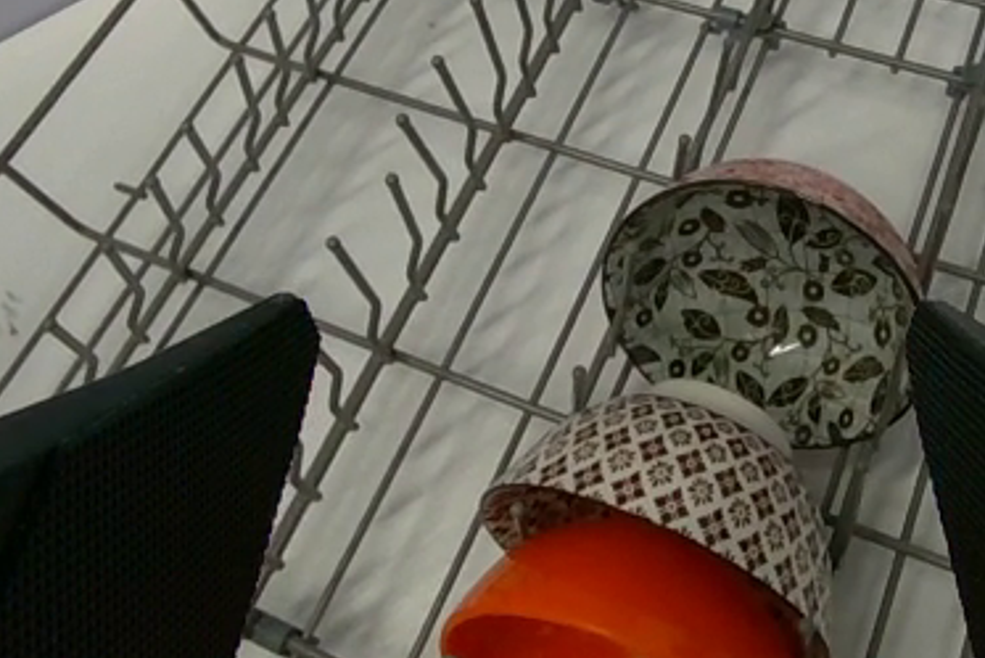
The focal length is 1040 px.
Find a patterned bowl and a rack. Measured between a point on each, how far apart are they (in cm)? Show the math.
Patterned bowl: pixel (656, 455), depth ≈ 29.5 cm
Rack: pixel (537, 6), depth ≈ 51.3 cm
Offset across the image ≈ 17.7 cm
Depth offset = 51.3 − 29.5 = 21.8 cm
Total distance = √(offset across the image² + depth offset²) = √(17.7² + 21.8²) = 28.1 cm
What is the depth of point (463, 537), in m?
0.387
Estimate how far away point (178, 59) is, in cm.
52.2
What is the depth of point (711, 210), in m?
0.393
